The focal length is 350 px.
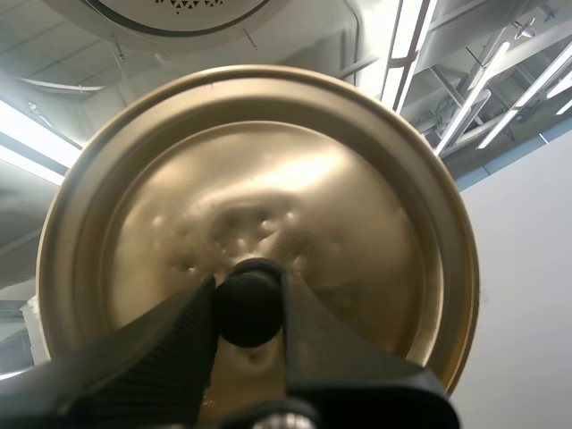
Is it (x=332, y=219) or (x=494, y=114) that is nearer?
(x=332, y=219)

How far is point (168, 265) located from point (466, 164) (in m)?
5.556

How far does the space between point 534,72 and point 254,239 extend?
198.54 inches

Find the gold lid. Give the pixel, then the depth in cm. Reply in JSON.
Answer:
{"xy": [268, 170], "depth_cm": 14.6}

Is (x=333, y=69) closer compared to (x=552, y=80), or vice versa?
(x=333, y=69)

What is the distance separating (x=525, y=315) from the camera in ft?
1.388

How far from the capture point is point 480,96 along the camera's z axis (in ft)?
12.178

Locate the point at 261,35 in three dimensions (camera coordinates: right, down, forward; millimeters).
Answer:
(-142, -819, 1587)

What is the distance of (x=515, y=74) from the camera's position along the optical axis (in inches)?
164.71

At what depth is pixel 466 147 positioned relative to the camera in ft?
16.568

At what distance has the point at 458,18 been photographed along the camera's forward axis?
6.674 ft

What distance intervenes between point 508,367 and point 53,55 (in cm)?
252.7

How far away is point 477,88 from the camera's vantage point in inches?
128.10

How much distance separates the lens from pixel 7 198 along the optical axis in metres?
2.419

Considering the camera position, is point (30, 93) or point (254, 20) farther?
point (30, 93)

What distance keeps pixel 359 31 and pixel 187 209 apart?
191.2cm

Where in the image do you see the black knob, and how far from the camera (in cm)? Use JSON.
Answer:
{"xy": [250, 311], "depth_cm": 11.8}

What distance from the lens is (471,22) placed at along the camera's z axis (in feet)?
6.973

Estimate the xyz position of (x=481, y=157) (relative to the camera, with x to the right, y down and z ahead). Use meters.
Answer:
(2.724, -0.805, 4.979)
